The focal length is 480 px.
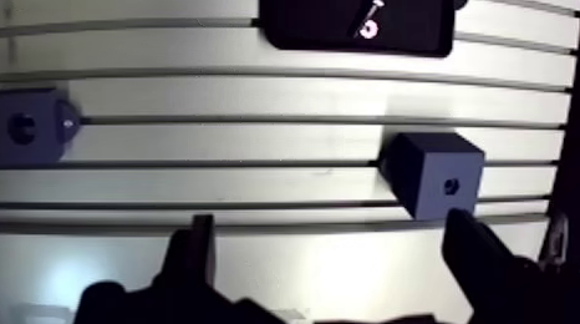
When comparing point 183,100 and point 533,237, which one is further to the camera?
point 533,237

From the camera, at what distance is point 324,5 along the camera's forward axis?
1.520 feet

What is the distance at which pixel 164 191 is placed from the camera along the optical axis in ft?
1.677

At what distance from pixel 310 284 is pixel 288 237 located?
0.243ft

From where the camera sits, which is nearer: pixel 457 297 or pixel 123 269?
pixel 123 269

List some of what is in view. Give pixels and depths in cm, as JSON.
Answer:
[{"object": "black tray", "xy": [303, 18], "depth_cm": 46.4}, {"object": "blue housing", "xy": [25, 128], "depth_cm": 45.5}, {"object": "slotted table", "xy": [220, 91], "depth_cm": 48.3}]

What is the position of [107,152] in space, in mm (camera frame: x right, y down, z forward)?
(-194, -10, 486)

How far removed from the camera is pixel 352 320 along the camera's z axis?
23.61 inches

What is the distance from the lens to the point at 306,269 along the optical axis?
56.1 centimetres

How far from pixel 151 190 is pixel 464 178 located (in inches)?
13.30

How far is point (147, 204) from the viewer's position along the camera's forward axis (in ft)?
1.698

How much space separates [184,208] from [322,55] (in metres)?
0.225

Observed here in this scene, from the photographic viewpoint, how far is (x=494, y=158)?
0.562 meters

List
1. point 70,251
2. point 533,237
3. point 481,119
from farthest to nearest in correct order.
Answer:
point 533,237, point 481,119, point 70,251

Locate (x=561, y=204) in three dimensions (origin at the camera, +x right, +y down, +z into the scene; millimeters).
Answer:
(397, 60, 612)

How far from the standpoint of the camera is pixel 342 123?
1.694 feet

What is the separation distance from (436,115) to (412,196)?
4.06 inches

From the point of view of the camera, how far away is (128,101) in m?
0.471
